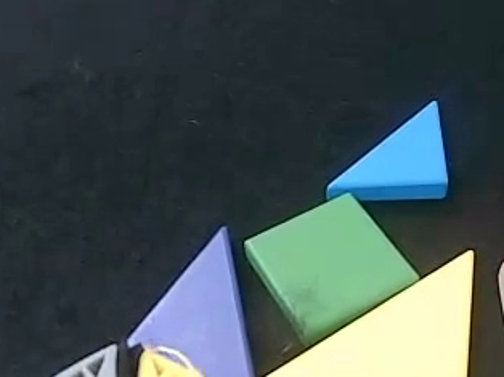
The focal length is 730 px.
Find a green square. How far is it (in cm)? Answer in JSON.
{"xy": [328, 263], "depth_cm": 19.7}
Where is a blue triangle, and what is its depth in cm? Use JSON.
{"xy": [406, 167], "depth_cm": 21.3}
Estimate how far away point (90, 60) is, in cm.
27.3
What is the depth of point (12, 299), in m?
0.22
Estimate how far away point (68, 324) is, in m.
0.21
